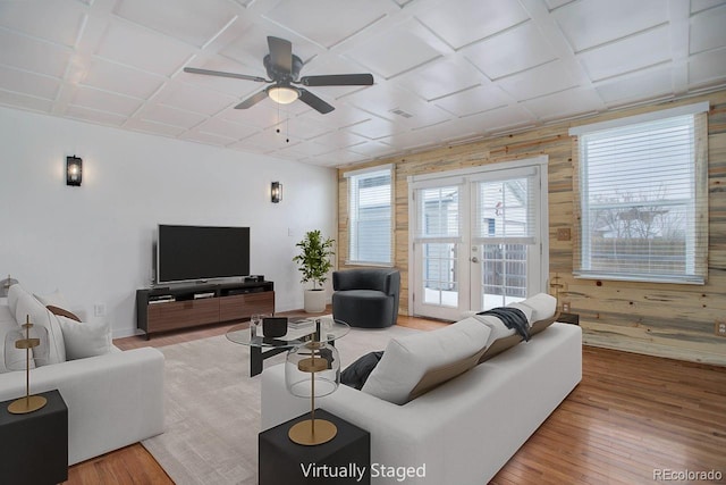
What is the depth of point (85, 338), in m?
2.141
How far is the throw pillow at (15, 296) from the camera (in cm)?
247.2
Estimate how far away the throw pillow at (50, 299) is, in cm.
300.2
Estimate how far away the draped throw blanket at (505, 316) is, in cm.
215.8
